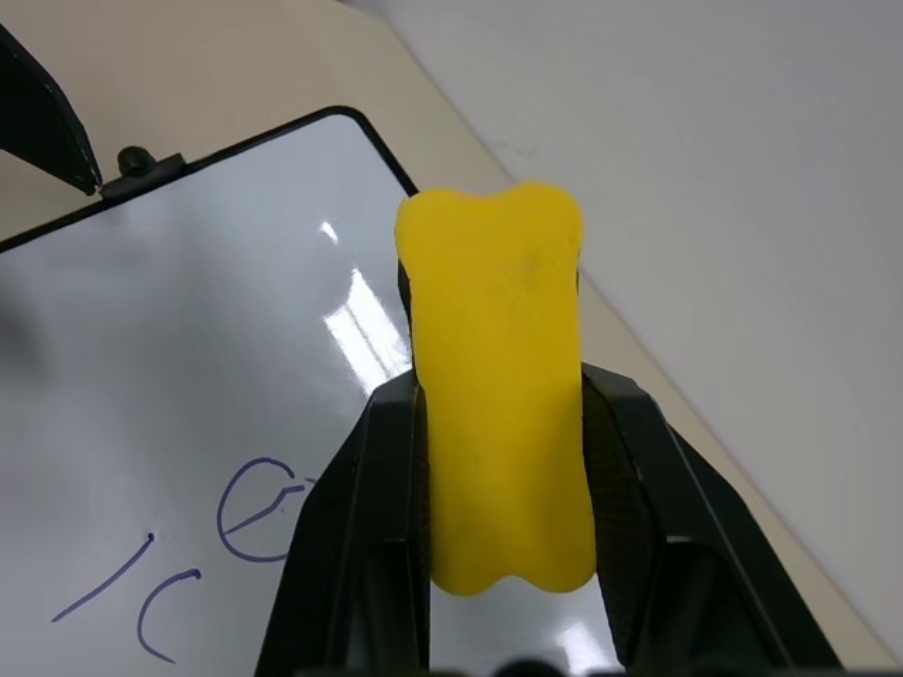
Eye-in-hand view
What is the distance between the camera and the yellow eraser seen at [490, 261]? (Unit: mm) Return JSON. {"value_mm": 94}
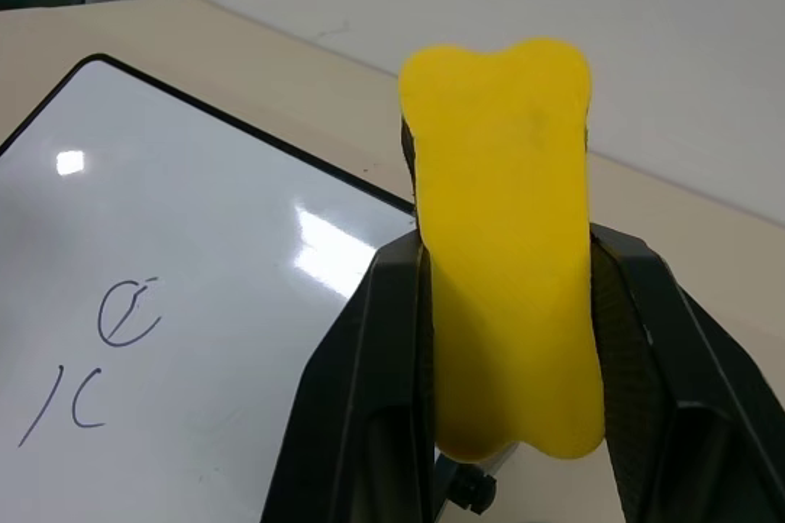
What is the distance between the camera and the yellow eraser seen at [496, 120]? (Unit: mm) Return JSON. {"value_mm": 93}
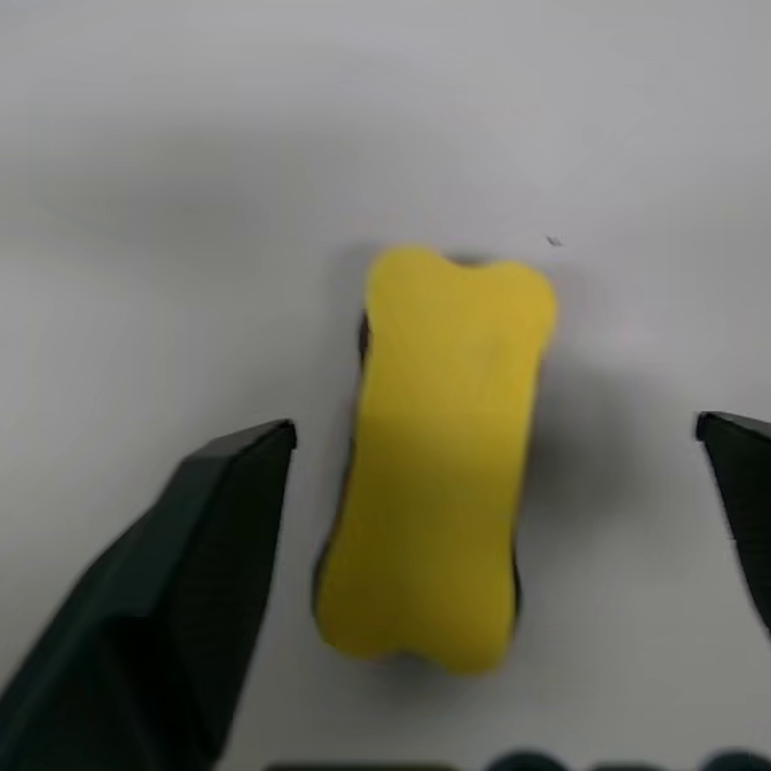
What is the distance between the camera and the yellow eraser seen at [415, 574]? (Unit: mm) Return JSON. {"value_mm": 105}
